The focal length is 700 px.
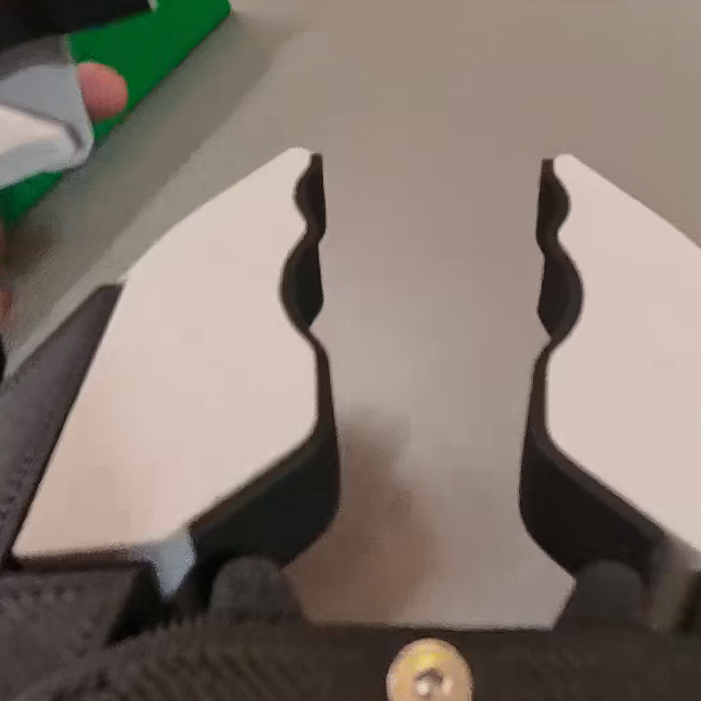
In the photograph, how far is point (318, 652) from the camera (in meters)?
0.06

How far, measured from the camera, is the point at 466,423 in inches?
9.22

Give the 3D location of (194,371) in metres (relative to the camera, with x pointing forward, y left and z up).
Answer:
(0.086, 0.017, -0.001)

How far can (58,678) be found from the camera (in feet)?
0.20

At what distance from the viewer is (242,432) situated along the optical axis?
79mm

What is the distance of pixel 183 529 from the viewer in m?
0.07

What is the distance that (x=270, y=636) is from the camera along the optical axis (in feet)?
0.20

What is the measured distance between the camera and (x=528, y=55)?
12.55 inches

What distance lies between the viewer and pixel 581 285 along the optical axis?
0.09m

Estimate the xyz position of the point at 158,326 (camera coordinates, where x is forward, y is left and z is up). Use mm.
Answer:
(92, 23, 4)

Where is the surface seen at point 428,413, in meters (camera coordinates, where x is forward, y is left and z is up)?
(0.242, -0.028, -0.018)

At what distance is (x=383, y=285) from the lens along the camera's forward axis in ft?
0.92
